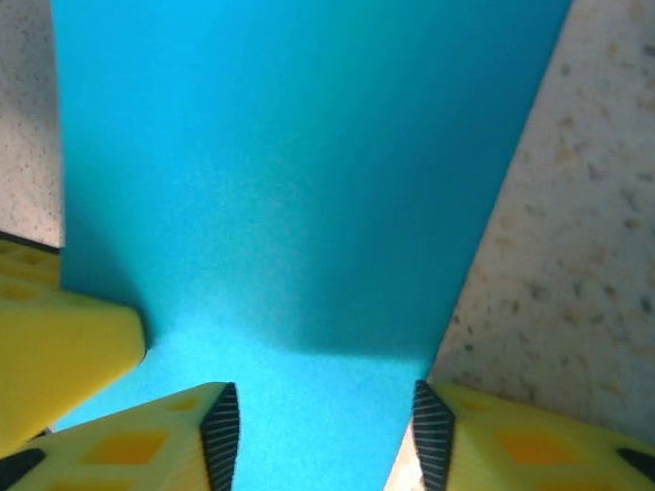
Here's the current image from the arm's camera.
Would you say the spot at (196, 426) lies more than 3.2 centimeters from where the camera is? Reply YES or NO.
YES.
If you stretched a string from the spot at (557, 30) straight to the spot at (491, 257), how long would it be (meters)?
Approx. 0.036 meters.
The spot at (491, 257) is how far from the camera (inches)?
Approx. 3.0 inches.
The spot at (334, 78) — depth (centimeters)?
Approx. 8.1 centimeters.
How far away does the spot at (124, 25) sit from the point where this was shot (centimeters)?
Approx. 9.8 centimeters.
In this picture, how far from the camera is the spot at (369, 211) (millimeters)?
Approx. 86 millimeters.
